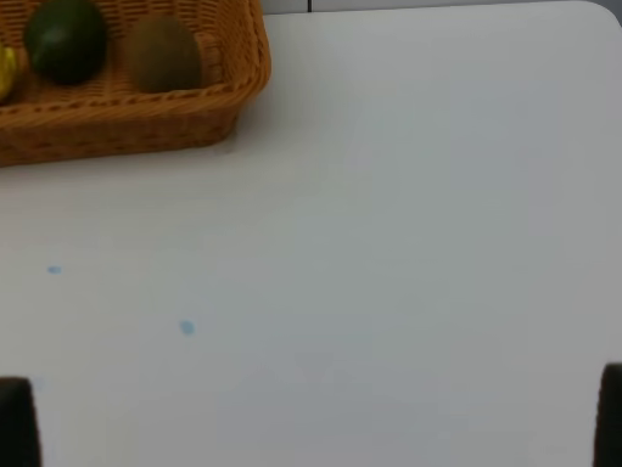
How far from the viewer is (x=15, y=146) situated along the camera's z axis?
0.513 meters

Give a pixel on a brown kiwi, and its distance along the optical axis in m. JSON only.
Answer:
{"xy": [162, 55], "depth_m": 0.529}

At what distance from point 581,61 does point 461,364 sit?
0.331 m

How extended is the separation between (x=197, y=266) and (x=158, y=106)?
11.0 centimetres

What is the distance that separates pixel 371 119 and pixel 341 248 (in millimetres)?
137

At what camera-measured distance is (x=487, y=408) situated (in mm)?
415

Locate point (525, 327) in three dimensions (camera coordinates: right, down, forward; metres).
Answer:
(0.130, 0.057, 0.452)

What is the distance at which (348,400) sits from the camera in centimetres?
41.7

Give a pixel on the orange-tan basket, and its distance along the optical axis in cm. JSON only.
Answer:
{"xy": [87, 129], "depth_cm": 50.7}

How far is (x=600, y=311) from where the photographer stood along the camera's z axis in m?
0.460

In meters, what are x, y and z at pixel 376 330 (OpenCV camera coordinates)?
(0.040, 0.059, 0.449)

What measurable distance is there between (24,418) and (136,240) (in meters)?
0.390

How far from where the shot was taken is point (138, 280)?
473 millimetres

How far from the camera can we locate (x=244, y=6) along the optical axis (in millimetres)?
566

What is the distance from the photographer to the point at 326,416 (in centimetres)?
41.1

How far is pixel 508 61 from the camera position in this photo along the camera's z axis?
633 mm

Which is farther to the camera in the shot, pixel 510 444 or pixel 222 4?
pixel 222 4

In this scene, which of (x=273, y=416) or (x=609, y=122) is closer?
(x=273, y=416)

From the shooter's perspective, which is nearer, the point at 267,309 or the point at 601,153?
the point at 267,309
